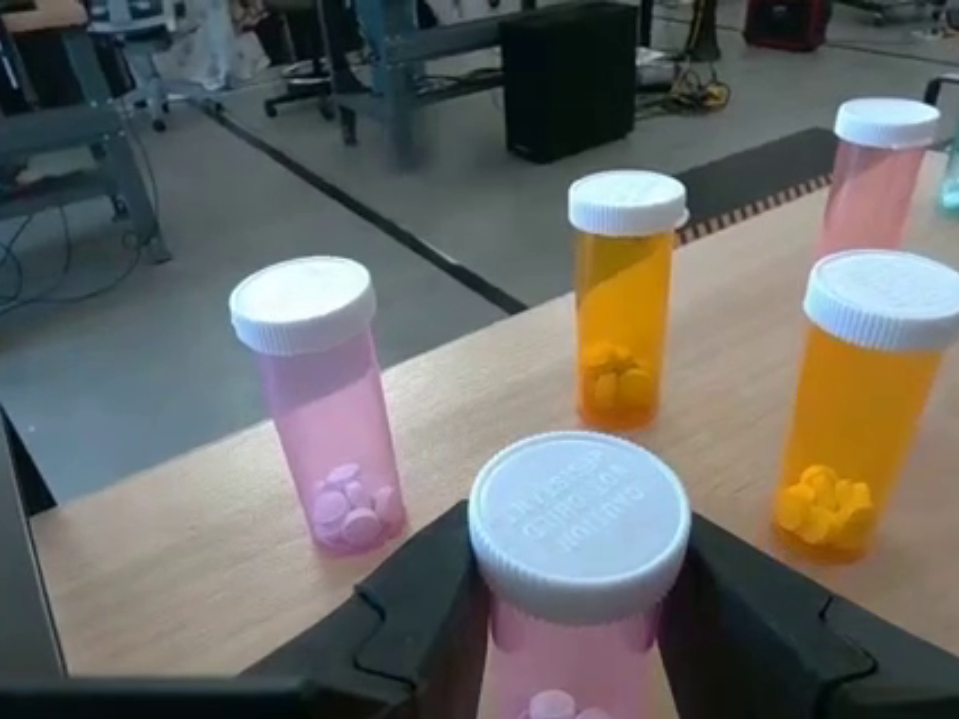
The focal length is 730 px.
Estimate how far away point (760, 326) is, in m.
0.228
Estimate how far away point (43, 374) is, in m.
2.078
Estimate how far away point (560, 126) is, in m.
3.075
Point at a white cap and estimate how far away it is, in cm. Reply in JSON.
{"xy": [578, 497], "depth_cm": 8.9}
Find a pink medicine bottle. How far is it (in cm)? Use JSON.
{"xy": [881, 124], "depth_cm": 20.0}
